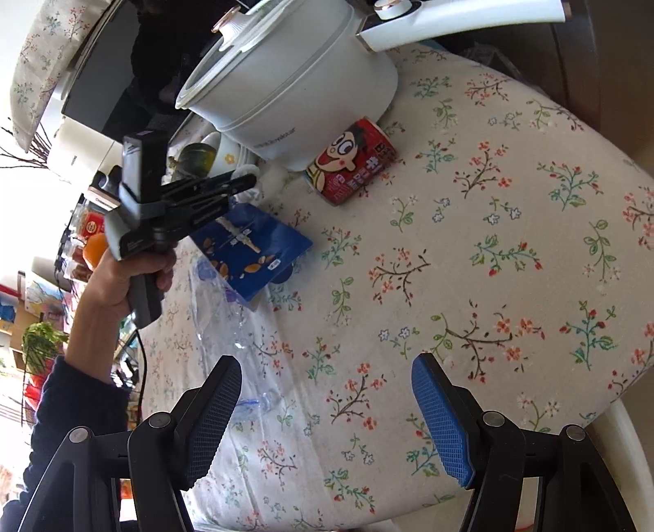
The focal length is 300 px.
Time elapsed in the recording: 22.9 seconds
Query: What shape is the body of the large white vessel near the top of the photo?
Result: Round, with curved sides
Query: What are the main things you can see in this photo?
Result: There is a white pot, a red packet, a blue packet, a clear plastic bottle, a floral tablecloth, a hand holding a black device, and black gripper jaws.
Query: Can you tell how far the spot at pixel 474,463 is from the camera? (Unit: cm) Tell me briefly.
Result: Estimated at 5.0 cm.
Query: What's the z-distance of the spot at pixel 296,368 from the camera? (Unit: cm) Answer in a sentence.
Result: I'd estimate 27.8 cm.
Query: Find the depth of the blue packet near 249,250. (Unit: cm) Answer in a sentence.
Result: It's about 31.4 cm away.
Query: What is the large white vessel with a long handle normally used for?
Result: It is normally used for cooking food.
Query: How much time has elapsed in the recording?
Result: 22.9 seconds have elapsed in the recording.
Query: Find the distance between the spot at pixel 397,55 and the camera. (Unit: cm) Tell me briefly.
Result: 33.5 cm, roughly.
